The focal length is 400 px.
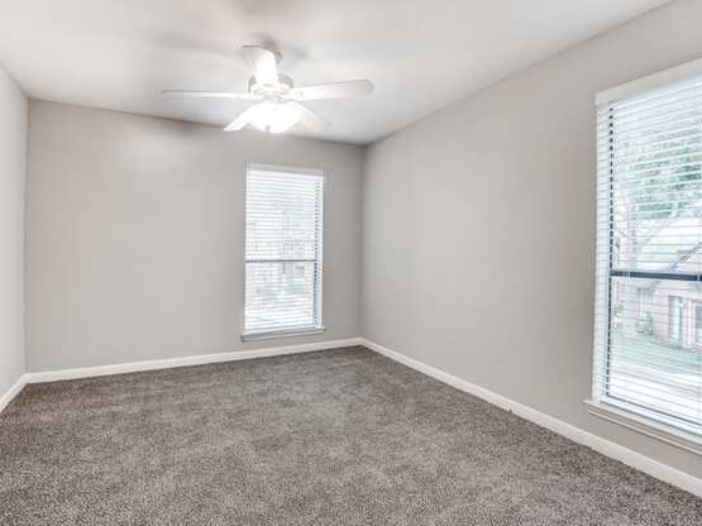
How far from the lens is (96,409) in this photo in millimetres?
2846

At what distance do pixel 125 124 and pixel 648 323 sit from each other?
430 centimetres

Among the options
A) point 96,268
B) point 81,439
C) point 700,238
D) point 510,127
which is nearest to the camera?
point 700,238

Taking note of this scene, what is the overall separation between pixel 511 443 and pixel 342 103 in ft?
9.53

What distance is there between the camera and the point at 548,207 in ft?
8.97

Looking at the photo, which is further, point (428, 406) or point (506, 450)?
point (428, 406)

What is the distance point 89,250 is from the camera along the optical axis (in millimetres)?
3510

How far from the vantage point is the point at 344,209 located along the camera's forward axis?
15.7 feet

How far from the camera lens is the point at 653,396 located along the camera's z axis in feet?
7.32

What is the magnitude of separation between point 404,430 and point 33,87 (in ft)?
12.7

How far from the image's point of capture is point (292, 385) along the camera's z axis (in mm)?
3466

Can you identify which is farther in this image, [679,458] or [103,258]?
[103,258]

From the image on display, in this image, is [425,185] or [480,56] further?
[425,185]

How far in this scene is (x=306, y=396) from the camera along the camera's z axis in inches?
127

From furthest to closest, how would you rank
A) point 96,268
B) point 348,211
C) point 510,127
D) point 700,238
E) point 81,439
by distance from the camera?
1. point 348,211
2. point 96,268
3. point 510,127
4. point 81,439
5. point 700,238

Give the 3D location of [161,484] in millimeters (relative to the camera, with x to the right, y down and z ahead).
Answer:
(-969, 1130, 1970)

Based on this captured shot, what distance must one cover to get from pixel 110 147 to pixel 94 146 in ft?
0.43

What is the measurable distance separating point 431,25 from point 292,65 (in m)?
0.98

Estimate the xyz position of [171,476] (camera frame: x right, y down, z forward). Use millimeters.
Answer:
(-953, 1127, 2049)

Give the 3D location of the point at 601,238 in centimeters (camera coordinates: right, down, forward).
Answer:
(149, -15, 244)

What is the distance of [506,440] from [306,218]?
3.02 meters

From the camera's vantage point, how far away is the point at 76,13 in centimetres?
214

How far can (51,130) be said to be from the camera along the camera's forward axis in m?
3.34
